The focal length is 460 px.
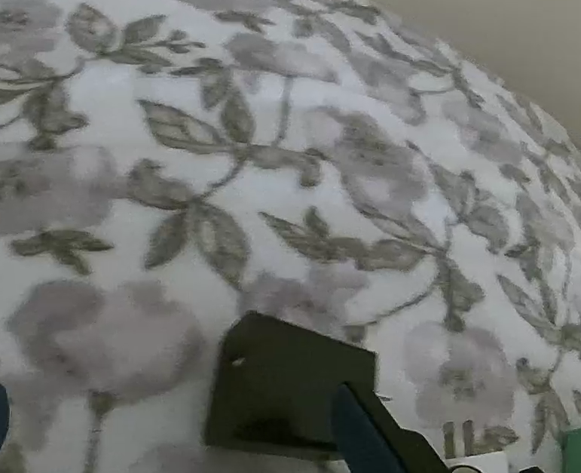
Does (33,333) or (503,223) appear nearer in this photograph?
(33,333)

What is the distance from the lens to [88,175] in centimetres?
17.3

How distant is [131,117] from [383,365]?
0.155 metres

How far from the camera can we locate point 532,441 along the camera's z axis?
20.4cm

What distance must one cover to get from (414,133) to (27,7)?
0.792ft

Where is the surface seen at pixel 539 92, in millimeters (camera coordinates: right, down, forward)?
(266, -145, 414)

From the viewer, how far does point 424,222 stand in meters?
0.236

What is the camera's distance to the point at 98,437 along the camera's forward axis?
0.130 m

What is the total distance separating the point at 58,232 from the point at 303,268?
99mm

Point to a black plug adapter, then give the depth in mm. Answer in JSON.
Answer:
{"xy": [285, 391], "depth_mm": 137}

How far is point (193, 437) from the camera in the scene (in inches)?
5.64

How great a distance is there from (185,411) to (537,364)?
196 mm

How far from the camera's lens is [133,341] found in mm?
151

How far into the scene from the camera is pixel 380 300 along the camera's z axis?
0.661 feet

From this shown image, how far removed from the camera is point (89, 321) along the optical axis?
147 mm

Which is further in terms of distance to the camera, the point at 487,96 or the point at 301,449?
the point at 487,96

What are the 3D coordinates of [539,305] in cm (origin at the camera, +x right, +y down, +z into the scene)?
(15.4, 3.8, 25.0)

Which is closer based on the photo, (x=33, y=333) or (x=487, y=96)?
(x=33, y=333)
